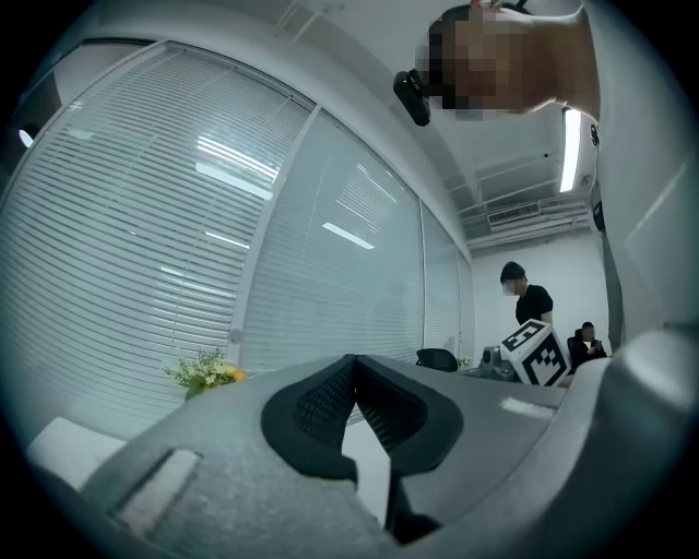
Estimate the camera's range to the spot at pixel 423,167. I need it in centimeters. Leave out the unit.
165
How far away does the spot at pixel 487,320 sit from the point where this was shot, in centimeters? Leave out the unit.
230
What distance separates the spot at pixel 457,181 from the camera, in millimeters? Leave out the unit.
2207
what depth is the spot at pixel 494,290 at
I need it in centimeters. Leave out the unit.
239
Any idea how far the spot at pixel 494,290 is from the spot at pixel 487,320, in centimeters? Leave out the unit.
55
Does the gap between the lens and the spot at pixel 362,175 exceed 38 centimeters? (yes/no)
Yes.
